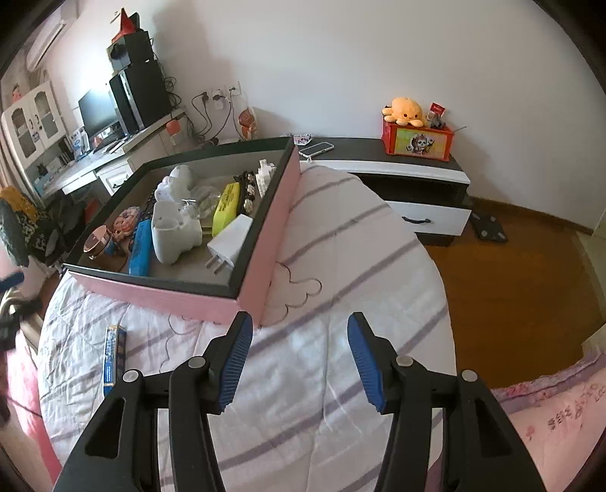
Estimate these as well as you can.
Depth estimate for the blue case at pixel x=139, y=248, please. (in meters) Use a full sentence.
The range from the camera to the blue case at pixel x=139, y=248 is 0.225 metres.
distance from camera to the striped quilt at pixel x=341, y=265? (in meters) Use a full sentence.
The z-distance from the camera to the striped quilt at pixel x=341, y=265 is 0.203 metres.
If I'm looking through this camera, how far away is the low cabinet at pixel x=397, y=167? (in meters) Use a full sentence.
The low cabinet at pixel x=397, y=167 lies at roughly 0.869 metres from the camera.
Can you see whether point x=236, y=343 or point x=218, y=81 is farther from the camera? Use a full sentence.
In terms of distance to the camera, between point x=236, y=343 and point x=218, y=81 the larger belongs to point x=218, y=81.
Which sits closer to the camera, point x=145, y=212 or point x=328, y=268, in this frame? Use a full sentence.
Measured from the camera, the closer of point x=145, y=212 and point x=328, y=268 is point x=328, y=268.
